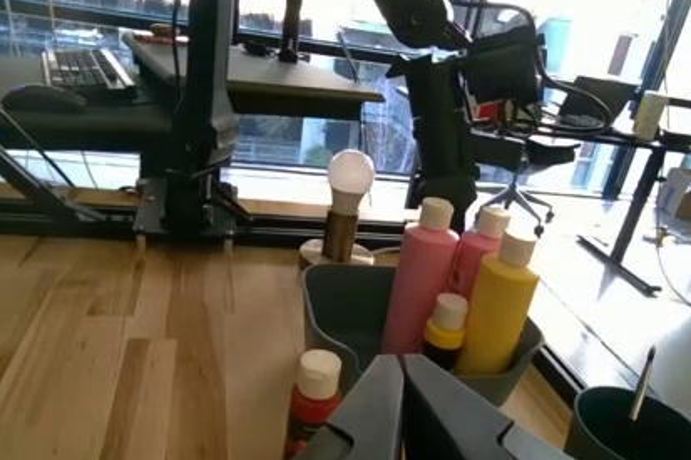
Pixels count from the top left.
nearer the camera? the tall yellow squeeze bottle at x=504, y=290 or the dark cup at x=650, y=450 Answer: The dark cup is in front.
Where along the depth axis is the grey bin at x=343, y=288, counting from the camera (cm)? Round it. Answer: 54 cm or so.
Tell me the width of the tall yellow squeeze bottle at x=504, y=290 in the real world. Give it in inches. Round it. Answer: Roughly 2 in.
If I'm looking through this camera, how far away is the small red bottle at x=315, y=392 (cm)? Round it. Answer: 35 cm or so.
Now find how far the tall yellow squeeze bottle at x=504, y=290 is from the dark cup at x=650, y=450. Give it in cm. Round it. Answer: Just about 15 cm.
